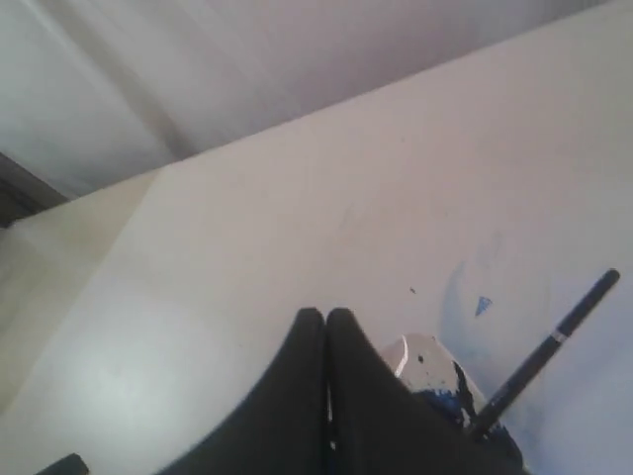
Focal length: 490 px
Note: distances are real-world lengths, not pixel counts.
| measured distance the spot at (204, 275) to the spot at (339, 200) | 19.9cm. |
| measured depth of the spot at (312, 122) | 74.7cm. |
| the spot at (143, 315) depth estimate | 63.3cm. |
